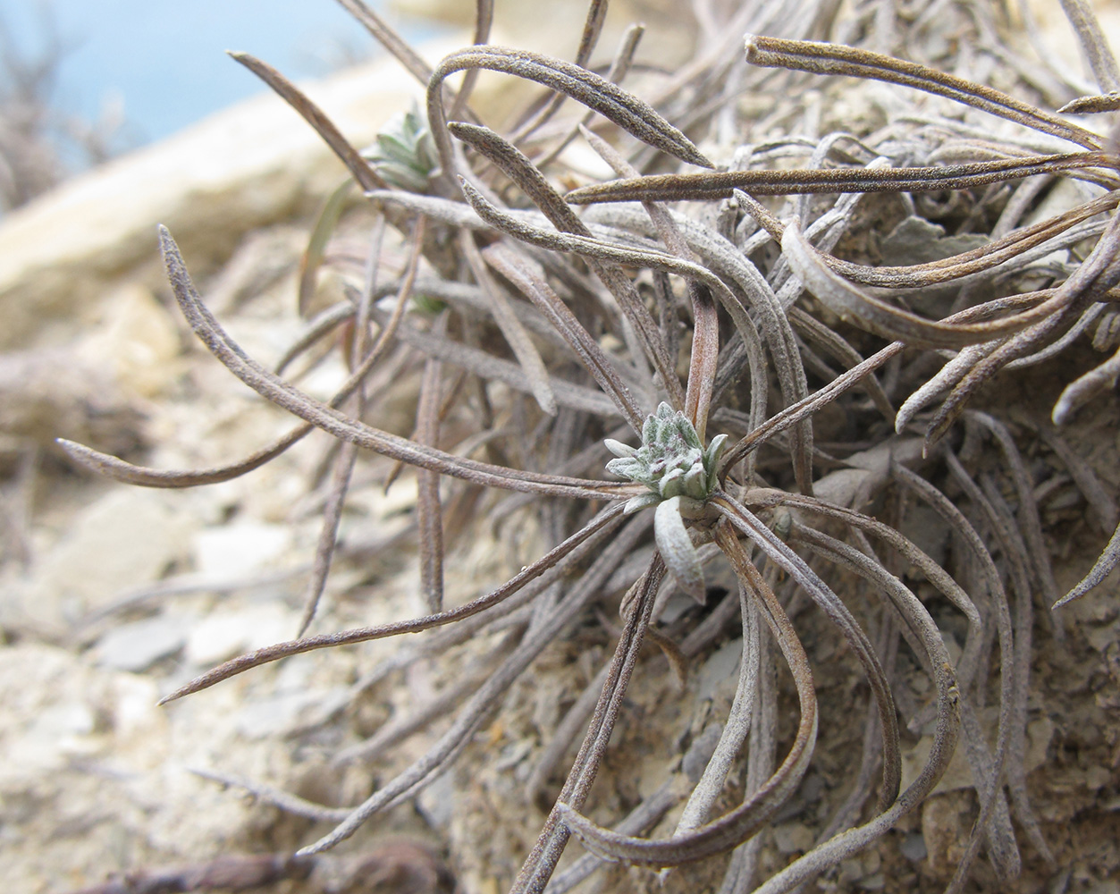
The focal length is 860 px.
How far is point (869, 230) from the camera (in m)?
0.125
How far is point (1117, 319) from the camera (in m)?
0.101
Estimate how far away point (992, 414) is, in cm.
12.5
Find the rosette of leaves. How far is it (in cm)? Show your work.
Pixel: (672, 485)
Endpoints: (659, 407), (690, 595)
Size in pixels = sqrt((690 - 659)**2 + (595 - 407)**2) = 191 px
Physical size ~ 2.0 cm
Depth = focal length * physical size / size in pixels = 860 * 2.0 / 191 = 9.0 cm
